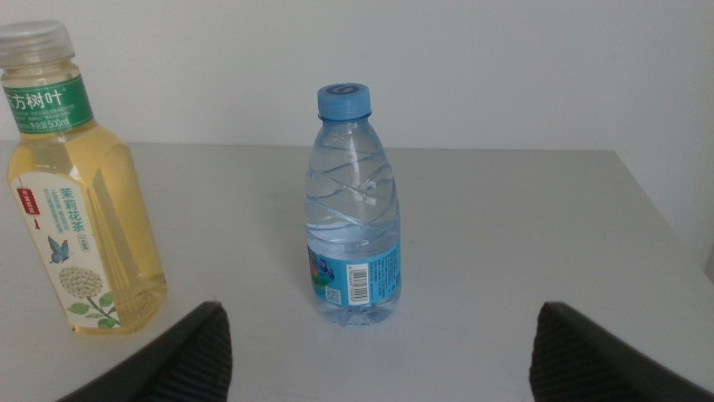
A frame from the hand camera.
### What is the projected distance from the fingertips to the tea bottle at <73, 191> along the approach direction in centimetres? Reply in plain English.
Roughly 17.9 cm ahead of the tips.

### The tea bottle at <73, 191> sideways from the fingers: how far in centimetres? Reply in plain English.
That's 17.3 cm left.

